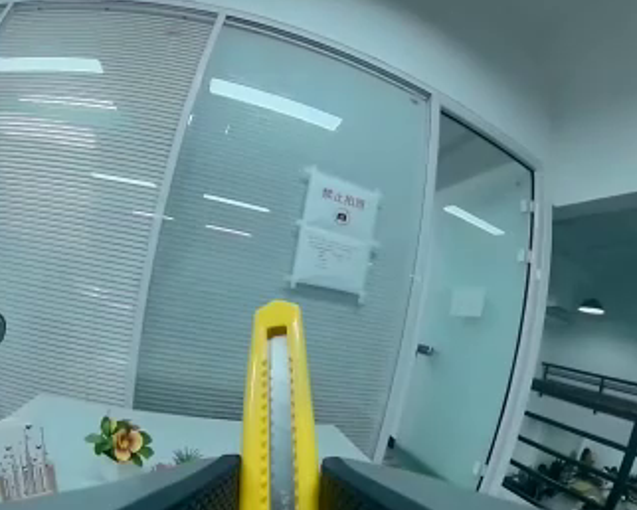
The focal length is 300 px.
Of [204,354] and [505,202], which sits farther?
[505,202]

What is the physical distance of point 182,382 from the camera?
0.945m

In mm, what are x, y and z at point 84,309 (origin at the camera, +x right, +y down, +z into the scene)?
(-819, 161, 858)

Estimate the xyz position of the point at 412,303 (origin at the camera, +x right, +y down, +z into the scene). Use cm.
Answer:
(41.4, 20.3, 128.7)

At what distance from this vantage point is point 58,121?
2.940 feet

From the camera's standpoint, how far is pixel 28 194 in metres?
0.831

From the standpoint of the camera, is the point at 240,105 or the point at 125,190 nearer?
the point at 125,190

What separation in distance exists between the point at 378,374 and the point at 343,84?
50.91 inches

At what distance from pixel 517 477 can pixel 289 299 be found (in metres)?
2.104

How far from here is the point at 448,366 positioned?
1682 millimetres

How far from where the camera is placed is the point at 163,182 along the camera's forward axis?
1.005 meters

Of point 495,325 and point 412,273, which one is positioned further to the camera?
point 495,325

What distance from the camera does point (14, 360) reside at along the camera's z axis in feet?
2.386

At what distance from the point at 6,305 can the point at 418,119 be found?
6.325ft

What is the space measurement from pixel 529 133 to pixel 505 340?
4.376 ft

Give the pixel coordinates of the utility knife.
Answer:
[275,489]

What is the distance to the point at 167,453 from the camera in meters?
0.531

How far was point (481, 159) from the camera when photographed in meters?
1.657
